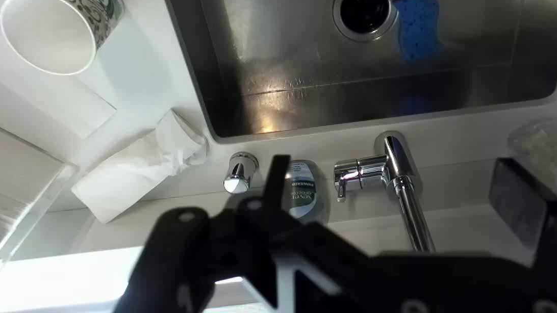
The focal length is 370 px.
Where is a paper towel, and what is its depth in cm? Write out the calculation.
Pixel: (171, 149)
Edges: (125, 148), (155, 186)
Span in the image = √((155 − 125)² + (186 − 148)²) = 48 px
Actual span ≈ 7.4 cm
Distance from the camera = focal length × actual span ÷ span in the image = 370 × 7.4 ÷ 48 = 57.0 cm
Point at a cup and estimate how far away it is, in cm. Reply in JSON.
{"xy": [60, 19], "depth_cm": 40.9}
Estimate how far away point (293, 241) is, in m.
0.091
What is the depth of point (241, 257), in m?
0.115
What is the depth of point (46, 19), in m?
0.400
